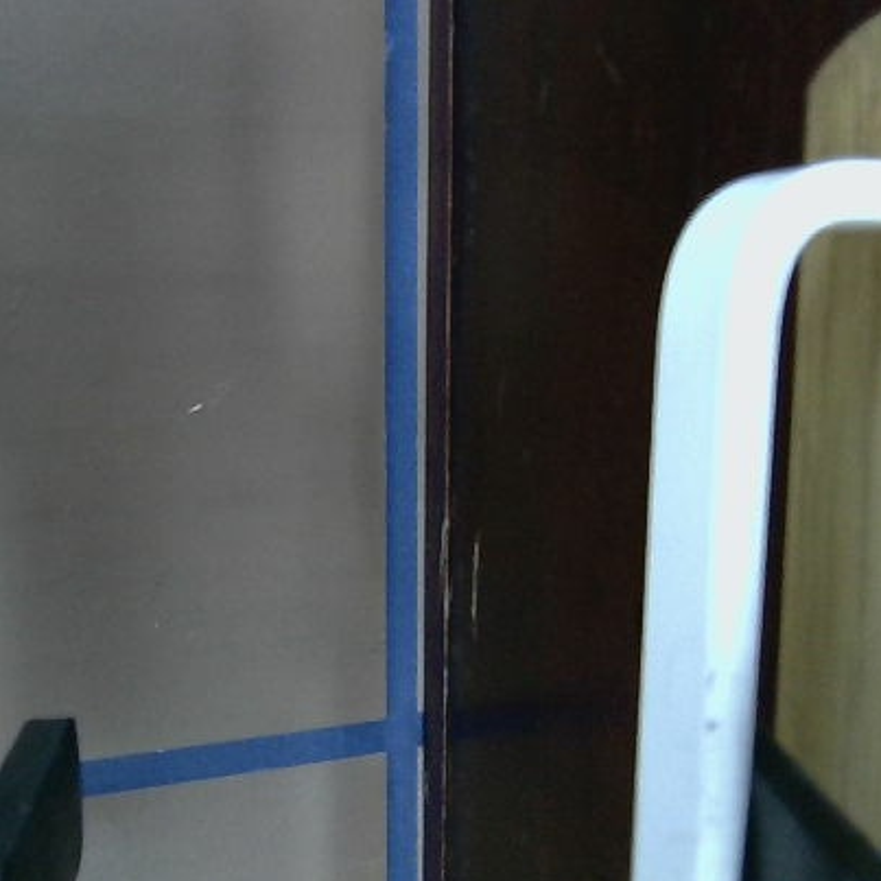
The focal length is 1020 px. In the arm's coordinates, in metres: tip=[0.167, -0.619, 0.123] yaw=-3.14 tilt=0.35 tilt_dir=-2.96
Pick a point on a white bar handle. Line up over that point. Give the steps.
White bar handle: pixel (742, 243)
Where the gripper would land: (192, 495)
Error right in the picture ≈ 0.036 m
Error up in the picture ≈ 0.064 m
Picture right, in the arm's axes = (cos(yaw), sin(yaw)) = (cos(-3.14), sin(-3.14)) = (-1.000, -0.002)
Picture up, in the arm's axes = (-sin(yaw), cos(yaw)) = (0.002, -1.000)
Move = error right × picture right + error up × picture up = 0.036 × (-1.000, -0.002) + 0.064 × (0.002, -1.000) = (-0.036, -0.064) m
Goal = tip + move = (0.167, -0.619) + (-0.036, -0.064) = (0.131, -0.683) m
Length of the move = √((-0.036)² + (-0.064)²) = 0.073 m
Lined up before the move (within 0.02 m)? 0.073 ≥ 0.02, so no
